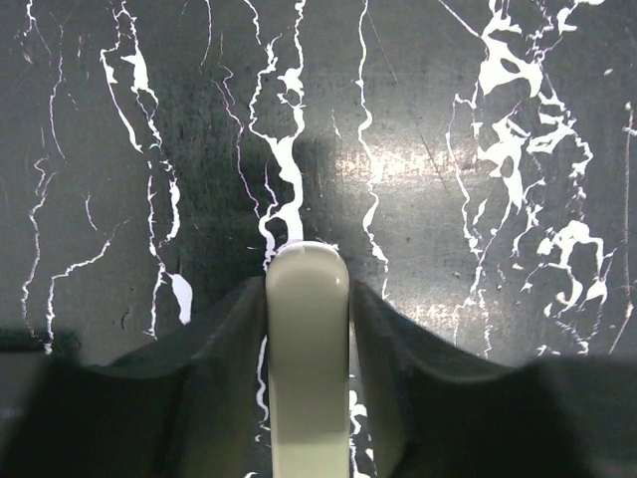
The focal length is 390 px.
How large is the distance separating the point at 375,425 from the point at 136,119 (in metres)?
0.154

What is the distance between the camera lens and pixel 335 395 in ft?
0.450

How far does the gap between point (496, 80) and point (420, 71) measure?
33 millimetres

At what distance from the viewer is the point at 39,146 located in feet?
0.558

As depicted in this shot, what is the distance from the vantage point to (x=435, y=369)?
0.066 m

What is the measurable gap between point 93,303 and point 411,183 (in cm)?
15.7

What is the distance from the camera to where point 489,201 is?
17.6 cm

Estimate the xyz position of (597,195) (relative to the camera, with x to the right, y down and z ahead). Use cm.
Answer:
(13.1, -2.1, 17.6)

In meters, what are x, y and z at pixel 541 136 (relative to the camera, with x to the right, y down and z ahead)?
(0.102, -0.047, 0.171)

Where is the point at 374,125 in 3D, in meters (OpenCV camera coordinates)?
(0.028, -0.051, 0.170)

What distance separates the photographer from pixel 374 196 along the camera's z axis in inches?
6.89

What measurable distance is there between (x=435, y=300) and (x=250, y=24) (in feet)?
0.482

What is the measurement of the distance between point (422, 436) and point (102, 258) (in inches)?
6.51

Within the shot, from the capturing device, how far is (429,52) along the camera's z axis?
0.165 meters

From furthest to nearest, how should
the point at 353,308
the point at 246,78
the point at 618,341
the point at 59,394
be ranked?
the point at 618,341
the point at 246,78
the point at 353,308
the point at 59,394

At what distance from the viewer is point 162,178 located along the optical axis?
17.3 centimetres

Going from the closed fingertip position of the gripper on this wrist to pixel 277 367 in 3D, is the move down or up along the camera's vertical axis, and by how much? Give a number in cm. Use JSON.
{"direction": "down", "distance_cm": 2.5}

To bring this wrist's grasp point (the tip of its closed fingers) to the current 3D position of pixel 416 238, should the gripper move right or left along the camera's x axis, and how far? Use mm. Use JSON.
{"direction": "right", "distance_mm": 50}

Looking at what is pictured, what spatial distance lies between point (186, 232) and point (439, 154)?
0.388ft

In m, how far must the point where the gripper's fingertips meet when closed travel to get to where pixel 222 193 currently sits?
0.060

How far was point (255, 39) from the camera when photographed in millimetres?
164

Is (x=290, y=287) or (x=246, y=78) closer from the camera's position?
(x=290, y=287)

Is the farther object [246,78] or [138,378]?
[246,78]

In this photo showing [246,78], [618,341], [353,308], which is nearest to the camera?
[353,308]

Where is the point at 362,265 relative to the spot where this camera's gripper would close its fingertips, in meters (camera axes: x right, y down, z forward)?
(0.026, -0.007, 0.030)

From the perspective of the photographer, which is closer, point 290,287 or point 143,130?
point 290,287

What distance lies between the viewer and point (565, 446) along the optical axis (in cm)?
3.0
